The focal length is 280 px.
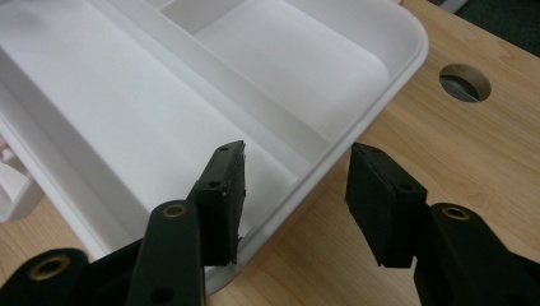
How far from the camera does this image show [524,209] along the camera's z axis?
221 millimetres

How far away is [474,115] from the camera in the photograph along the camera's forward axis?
0.260 m

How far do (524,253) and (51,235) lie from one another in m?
0.357

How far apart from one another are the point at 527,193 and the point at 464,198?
2.15 inches

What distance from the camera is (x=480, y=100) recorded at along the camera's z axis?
27.7 centimetres

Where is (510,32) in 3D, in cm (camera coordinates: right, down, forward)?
(102.6, -51.3, 117.5)

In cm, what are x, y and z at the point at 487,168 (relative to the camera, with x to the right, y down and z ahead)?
(18.8, 1.4, 23.7)

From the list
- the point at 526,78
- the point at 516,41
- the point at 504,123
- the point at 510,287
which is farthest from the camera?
the point at 516,41

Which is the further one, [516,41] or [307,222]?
[516,41]

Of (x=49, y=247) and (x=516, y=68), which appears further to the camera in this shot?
(x=516, y=68)

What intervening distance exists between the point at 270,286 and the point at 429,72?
0.257 m

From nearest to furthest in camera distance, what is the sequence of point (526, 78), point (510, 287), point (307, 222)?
1. point (510, 287)
2. point (307, 222)
3. point (526, 78)

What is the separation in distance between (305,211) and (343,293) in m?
0.063

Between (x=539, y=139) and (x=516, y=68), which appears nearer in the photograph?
(x=539, y=139)

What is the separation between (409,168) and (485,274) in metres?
0.202

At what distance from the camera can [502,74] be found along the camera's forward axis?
28.3 centimetres

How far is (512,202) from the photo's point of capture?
224 millimetres

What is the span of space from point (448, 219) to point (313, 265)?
15.2cm

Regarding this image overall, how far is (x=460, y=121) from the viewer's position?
257mm

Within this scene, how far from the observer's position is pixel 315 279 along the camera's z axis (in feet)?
0.646

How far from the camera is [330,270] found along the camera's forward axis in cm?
20.0

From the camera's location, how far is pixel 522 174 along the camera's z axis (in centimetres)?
23.5

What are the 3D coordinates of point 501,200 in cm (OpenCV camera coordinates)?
(18.9, 3.9, 22.4)
